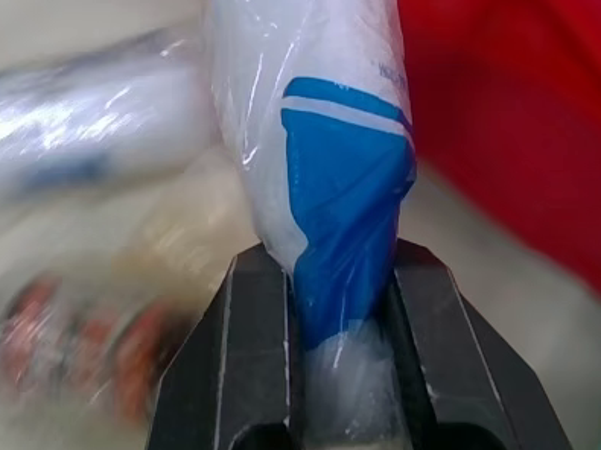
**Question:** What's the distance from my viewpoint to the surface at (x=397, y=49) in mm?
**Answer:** Around 88 mm

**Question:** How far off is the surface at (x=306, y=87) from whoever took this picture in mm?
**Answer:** Around 79 mm

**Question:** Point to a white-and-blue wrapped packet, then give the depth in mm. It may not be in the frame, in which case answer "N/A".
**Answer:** (x=321, y=114), 77 mm

